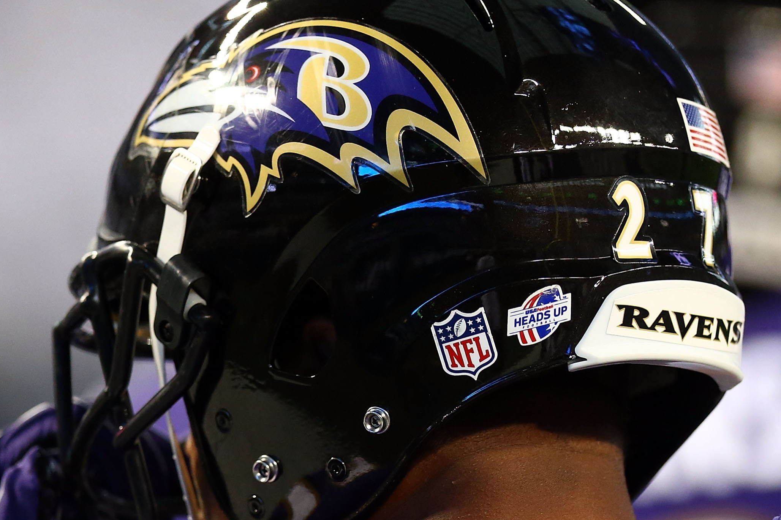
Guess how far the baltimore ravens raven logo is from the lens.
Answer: ~78 cm
